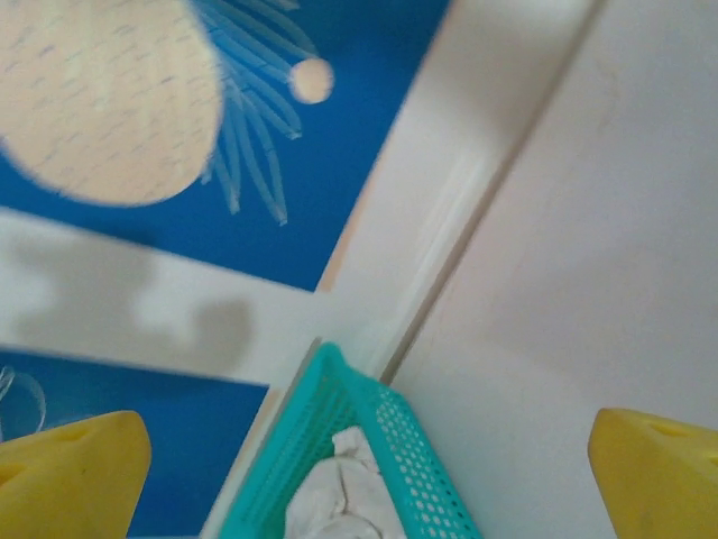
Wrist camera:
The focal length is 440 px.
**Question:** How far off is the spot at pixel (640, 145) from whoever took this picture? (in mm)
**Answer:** It's roughly 338 millimetres from the lens.

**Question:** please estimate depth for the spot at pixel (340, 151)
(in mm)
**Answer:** That's 406 millimetres.

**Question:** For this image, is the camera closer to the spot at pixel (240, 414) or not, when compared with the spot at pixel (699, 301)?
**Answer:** no

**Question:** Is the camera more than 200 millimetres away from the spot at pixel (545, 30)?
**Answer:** yes

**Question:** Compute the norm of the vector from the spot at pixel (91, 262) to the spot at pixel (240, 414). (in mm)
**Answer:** Just about 234 millimetres.

